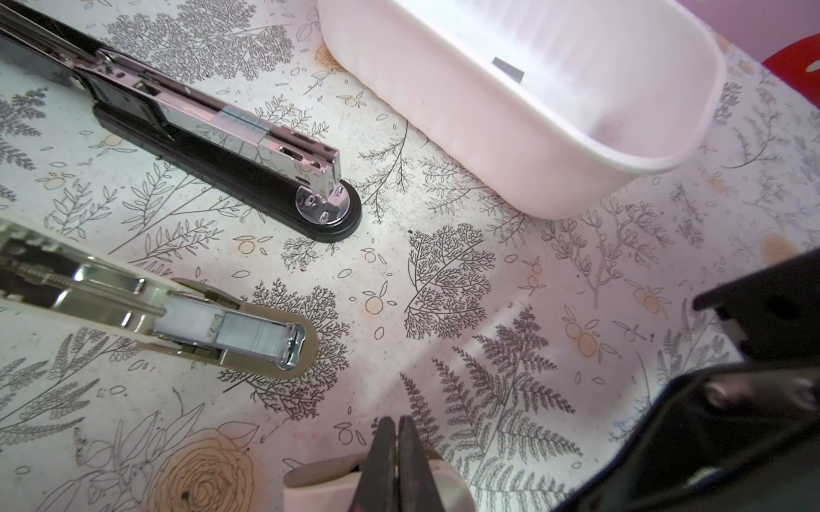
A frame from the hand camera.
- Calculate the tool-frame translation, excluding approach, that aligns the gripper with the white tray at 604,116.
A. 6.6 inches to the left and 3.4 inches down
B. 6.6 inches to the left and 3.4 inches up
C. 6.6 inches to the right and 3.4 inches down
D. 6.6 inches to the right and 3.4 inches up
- D. 6.6 inches to the right and 3.4 inches up
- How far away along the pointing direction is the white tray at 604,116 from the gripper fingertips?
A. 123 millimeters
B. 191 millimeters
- B. 191 millimeters
